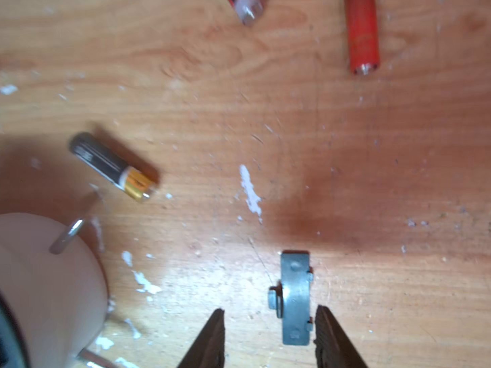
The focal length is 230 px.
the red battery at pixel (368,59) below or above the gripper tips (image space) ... above
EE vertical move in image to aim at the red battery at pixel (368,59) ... up
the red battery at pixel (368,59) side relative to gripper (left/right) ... right
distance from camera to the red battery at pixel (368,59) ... 4.2 inches
